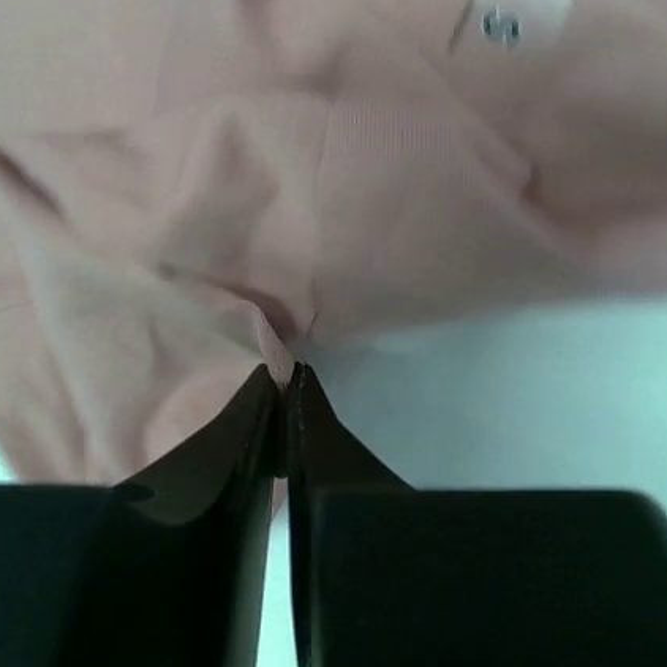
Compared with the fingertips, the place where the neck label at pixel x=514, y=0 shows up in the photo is higher.
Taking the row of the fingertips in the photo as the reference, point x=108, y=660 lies below it.
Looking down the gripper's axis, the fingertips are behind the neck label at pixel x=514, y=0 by 4.4 centimeters.
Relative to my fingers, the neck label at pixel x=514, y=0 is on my right.
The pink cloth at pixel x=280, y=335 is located 1.8 centimeters from the end effector's fingertips.
